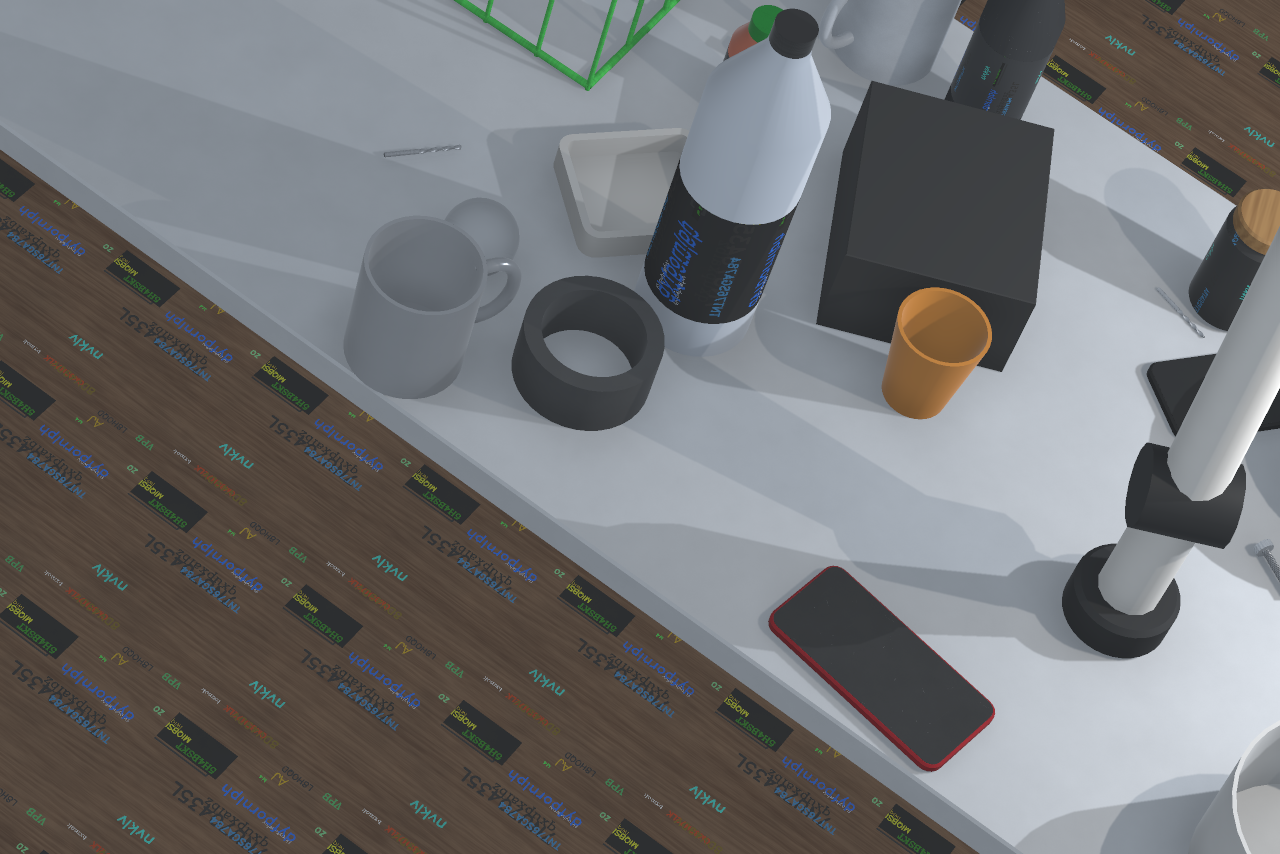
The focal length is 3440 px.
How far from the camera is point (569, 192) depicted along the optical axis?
2528mm

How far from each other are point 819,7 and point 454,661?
0.731 m

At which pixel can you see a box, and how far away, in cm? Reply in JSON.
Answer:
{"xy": [936, 215], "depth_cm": 249.9}

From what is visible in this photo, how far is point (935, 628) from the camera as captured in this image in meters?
2.393

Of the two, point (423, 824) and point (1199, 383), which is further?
point (423, 824)

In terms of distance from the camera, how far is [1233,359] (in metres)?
2.203

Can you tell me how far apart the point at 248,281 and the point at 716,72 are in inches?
14.77

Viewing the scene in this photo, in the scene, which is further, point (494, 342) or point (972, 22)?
point (972, 22)

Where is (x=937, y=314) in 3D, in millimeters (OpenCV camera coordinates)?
(215, -81, 2482)

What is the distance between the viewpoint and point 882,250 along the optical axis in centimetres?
246.9

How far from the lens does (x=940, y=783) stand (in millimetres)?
2321

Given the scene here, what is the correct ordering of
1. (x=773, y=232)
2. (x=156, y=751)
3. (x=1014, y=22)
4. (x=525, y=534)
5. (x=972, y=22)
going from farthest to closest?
(x=972, y=22)
(x=525, y=534)
(x=156, y=751)
(x=1014, y=22)
(x=773, y=232)

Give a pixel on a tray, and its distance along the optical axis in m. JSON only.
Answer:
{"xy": [617, 186], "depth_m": 2.559}

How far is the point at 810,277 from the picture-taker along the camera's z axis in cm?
255.2

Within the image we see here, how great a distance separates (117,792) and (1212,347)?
3.339 ft

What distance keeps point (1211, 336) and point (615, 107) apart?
48.3 centimetres

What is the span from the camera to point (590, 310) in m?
2.459

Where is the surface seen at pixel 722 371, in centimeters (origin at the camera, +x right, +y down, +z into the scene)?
(6.0, -4.0, 248.4)

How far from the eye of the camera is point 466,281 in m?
2.404
